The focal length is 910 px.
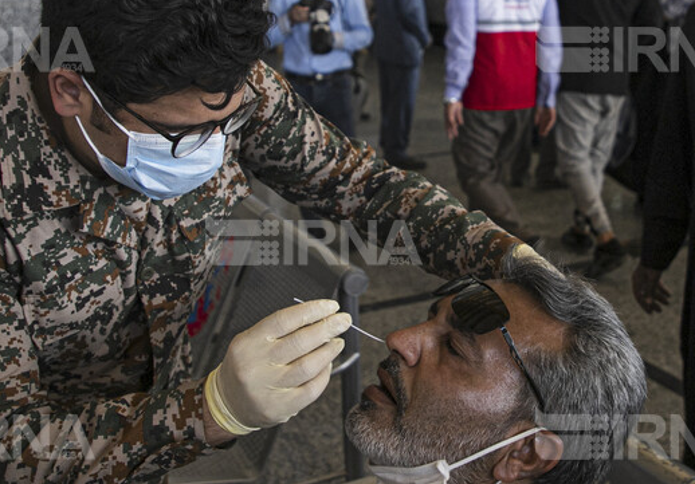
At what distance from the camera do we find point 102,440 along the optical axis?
142 centimetres

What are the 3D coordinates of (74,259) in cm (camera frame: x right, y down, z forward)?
(-47, 3, 163)

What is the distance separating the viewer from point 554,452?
1397 millimetres

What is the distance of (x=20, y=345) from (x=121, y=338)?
11.2 inches

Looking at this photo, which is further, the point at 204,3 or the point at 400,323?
the point at 400,323

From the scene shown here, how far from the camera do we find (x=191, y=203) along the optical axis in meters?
1.79

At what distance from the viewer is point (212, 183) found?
183 cm

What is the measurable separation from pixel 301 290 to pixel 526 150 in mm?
4848

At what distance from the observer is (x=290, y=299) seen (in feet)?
8.03

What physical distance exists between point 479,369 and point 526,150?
5.67 m

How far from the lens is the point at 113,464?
140 cm

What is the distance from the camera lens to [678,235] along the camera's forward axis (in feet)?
8.58

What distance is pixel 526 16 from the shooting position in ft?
16.9

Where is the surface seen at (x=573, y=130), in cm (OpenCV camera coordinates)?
(134, -66, 529)

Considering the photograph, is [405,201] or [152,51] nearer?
[152,51]

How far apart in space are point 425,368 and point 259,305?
1161mm

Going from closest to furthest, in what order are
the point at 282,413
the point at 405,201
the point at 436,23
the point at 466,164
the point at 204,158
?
the point at 282,413, the point at 204,158, the point at 405,201, the point at 466,164, the point at 436,23

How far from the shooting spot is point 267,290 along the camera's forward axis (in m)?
2.59

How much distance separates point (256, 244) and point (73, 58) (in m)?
1.31

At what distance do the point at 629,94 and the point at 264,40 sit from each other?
4.70 m

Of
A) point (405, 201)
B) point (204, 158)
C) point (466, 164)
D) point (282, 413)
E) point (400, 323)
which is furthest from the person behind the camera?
point (466, 164)

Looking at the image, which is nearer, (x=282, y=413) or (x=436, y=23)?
(x=282, y=413)

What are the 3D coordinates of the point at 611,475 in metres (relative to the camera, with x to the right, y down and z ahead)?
(0.48, 0.43, 1.64)
